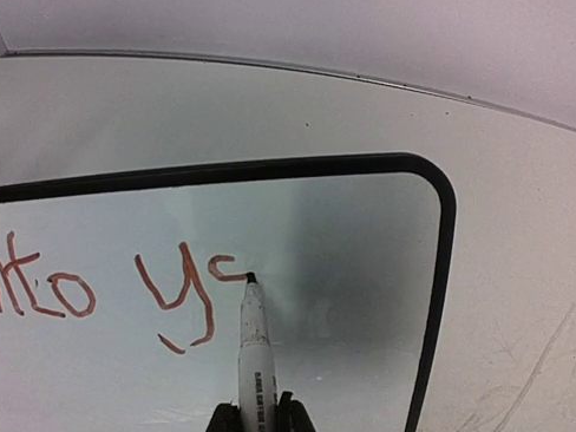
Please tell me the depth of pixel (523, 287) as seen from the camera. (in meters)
0.317 m.
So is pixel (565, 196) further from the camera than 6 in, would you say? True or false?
True.
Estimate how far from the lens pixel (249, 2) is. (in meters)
0.478 m.
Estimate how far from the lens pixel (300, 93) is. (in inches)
18.7 in.
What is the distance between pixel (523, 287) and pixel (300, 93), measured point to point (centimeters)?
32.6 cm.
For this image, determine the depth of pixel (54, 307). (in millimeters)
139 mm.
